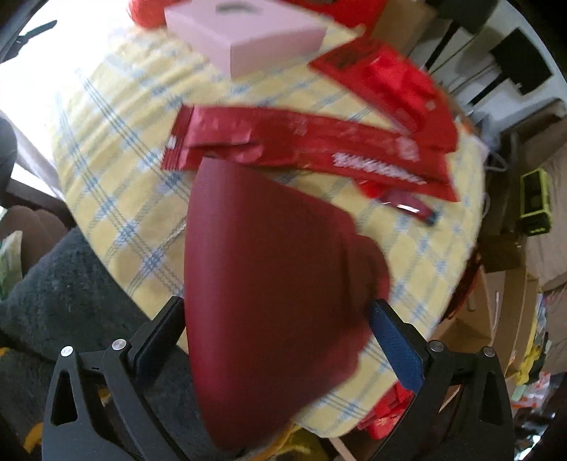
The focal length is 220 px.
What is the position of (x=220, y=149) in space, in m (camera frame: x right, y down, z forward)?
(-0.035, -0.053, 0.125)

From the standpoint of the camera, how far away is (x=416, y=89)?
0.159 m

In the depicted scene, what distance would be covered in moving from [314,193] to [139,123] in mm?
141

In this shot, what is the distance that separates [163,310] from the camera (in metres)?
0.086

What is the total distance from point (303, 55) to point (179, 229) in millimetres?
198

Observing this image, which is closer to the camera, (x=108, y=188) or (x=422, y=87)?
(x=108, y=188)

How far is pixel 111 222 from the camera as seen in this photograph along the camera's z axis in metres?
0.111

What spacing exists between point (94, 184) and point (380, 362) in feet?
0.785

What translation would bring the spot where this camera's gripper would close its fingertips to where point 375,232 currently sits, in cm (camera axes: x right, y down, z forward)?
(6.5, -3.8, 0.9)

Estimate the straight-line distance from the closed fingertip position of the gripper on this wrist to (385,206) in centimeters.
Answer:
9.6

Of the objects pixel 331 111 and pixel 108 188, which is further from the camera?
pixel 331 111

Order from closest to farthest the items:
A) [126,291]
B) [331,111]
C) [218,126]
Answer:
[126,291] → [218,126] → [331,111]

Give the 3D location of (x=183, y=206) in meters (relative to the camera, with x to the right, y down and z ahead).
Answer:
(-0.056, -0.017, 0.120)

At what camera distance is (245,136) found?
0.418 ft

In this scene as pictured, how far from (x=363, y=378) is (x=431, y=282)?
0.295 ft

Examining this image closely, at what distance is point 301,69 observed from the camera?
0.523 feet

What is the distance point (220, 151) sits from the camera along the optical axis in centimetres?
12.4

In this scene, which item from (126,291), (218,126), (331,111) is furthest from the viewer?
(331,111)

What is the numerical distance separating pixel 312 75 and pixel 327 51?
51mm

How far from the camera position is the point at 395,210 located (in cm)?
14.4

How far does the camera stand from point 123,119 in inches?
4.87

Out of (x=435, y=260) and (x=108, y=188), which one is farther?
(x=435, y=260)

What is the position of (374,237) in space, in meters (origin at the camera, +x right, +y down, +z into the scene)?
(0.065, 0.001, 0.137)

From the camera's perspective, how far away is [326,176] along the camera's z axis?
0.457 ft

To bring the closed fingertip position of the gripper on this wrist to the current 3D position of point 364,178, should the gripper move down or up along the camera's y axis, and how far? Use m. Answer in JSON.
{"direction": "up", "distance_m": 0.075}

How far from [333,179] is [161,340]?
13.5cm

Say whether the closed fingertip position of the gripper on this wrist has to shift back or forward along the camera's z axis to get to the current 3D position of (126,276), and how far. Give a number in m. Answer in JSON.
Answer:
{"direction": "back", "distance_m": 0.022}
